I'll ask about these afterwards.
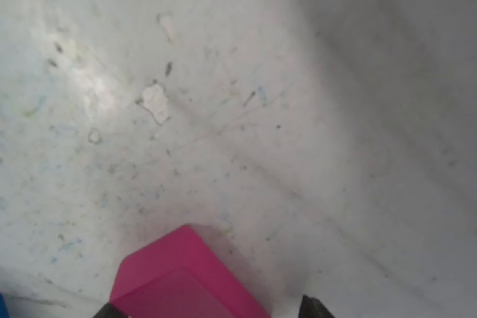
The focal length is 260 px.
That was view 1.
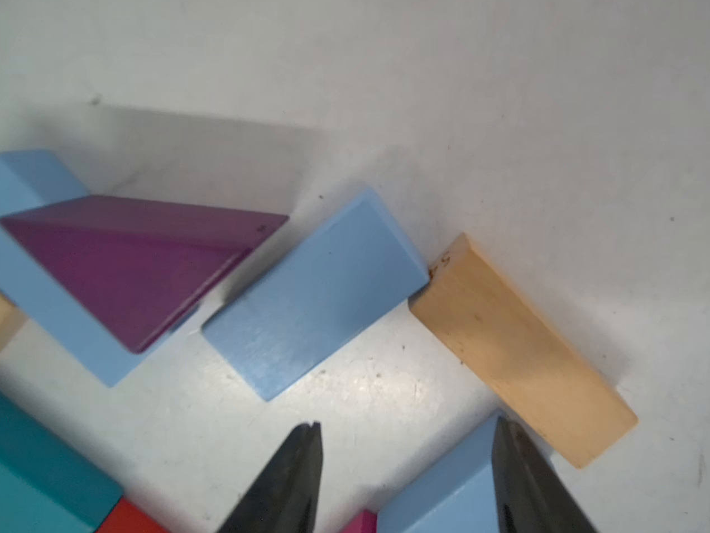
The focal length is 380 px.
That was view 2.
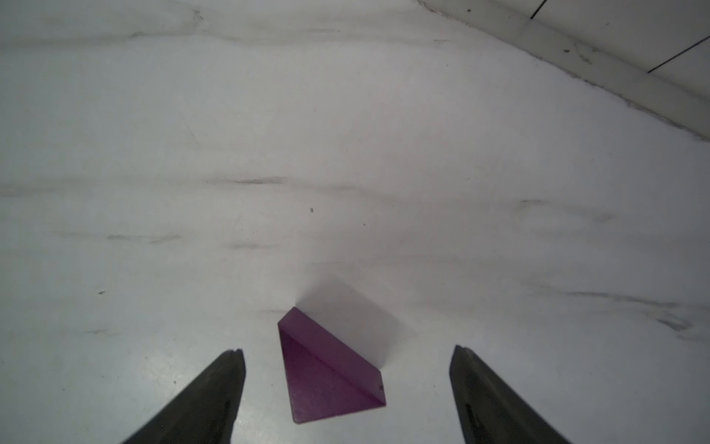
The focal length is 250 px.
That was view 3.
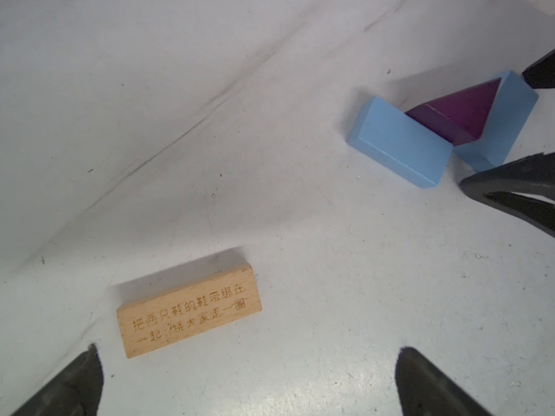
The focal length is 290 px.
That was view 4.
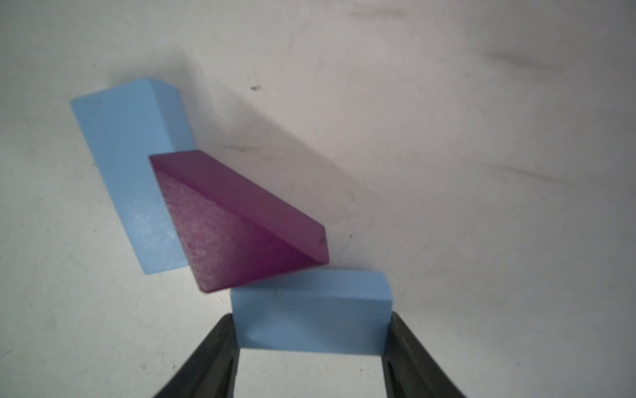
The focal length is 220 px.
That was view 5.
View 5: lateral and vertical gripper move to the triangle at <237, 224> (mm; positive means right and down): -22, -53
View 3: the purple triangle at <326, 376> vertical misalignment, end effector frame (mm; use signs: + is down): 18
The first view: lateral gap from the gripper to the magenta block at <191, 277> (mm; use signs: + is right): -7
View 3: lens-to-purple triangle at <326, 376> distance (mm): 110
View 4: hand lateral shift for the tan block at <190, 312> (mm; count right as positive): -25
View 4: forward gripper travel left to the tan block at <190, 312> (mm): 52
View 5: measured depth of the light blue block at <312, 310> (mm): 84
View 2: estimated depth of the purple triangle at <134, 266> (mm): 84
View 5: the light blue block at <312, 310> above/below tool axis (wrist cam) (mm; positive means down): -15
